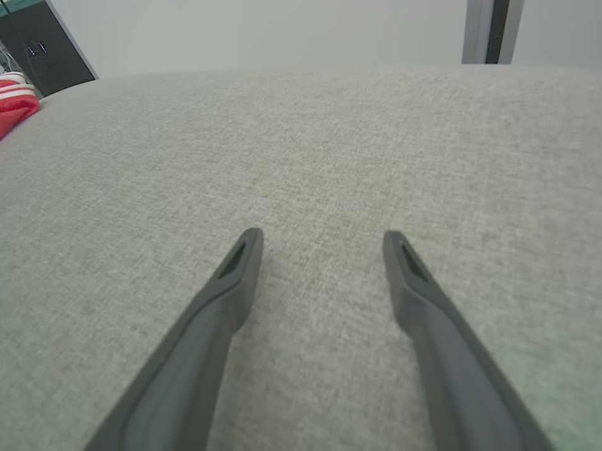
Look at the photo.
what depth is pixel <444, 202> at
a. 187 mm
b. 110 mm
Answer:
b.
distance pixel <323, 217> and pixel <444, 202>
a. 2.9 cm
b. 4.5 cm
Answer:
b.
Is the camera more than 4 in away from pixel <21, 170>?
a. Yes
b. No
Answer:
a.
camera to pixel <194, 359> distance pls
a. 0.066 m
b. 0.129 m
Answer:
a.
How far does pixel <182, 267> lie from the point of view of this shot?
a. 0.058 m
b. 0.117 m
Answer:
b.
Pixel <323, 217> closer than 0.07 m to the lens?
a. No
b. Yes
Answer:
a.
